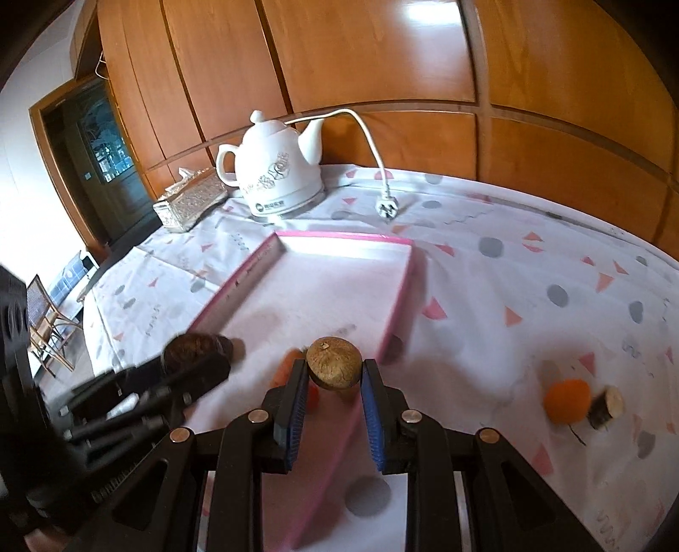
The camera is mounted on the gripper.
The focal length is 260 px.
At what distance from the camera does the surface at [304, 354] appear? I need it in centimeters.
20.4 centimeters.
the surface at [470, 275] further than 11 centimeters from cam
Yes.
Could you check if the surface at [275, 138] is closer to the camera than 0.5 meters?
Yes.
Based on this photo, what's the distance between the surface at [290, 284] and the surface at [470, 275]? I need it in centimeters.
20.3 centimeters.
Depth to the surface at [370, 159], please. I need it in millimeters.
451 millimeters.
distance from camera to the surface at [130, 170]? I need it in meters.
2.744 meters.
